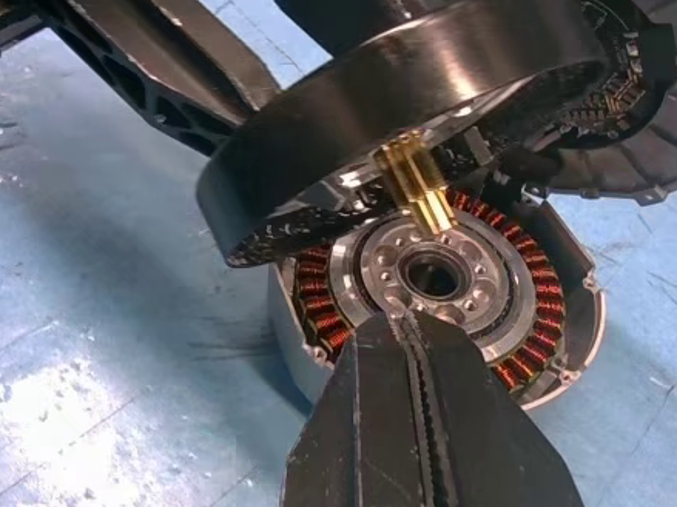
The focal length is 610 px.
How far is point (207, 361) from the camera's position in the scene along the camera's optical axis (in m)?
0.17

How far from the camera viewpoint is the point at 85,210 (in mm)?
203

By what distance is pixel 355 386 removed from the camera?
0.07 m

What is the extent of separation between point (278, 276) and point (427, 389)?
0.09 m

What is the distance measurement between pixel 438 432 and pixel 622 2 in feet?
0.35

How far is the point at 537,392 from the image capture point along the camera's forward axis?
0.535 ft

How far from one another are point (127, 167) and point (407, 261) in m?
0.11

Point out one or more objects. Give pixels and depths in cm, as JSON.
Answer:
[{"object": "brushed grey metal motor housing", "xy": [458, 295], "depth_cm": 17.0}]

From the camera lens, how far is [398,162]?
112 millimetres

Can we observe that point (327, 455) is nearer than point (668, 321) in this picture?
Yes

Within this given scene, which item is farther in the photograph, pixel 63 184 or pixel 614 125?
pixel 63 184

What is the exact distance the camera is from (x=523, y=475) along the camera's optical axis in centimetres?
6.4

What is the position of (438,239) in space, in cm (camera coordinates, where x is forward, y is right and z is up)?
(18.0, 3.0, 0.4)

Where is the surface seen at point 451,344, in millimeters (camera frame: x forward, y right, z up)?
(83, 15, -13)

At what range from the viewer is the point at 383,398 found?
0.240 ft

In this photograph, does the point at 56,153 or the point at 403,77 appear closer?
the point at 403,77

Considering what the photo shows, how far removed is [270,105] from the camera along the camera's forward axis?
0.301 ft

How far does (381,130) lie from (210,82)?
0.140ft
